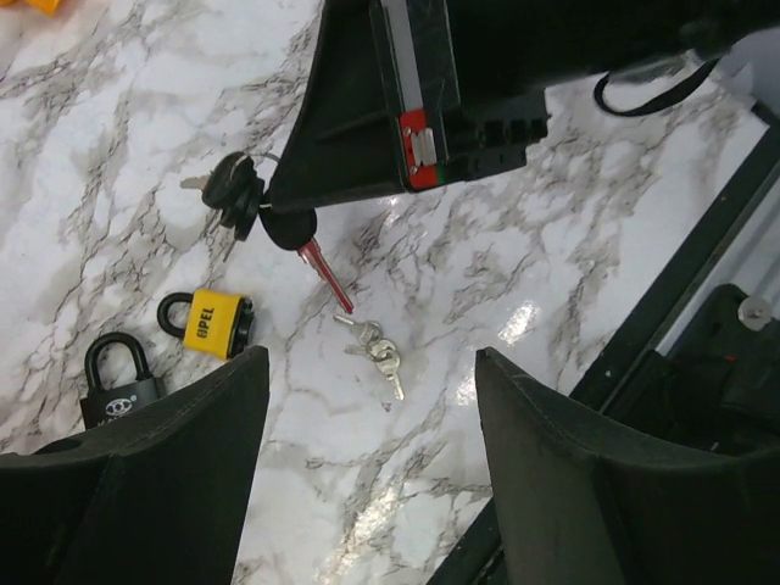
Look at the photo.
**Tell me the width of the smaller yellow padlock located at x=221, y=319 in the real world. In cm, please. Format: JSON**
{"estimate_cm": 4.3}

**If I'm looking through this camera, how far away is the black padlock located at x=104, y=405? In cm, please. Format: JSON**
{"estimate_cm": 32.4}

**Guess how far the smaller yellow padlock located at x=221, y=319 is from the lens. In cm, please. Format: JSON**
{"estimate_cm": 33.4}

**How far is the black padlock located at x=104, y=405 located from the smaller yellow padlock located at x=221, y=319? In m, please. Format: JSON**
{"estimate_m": 0.097}

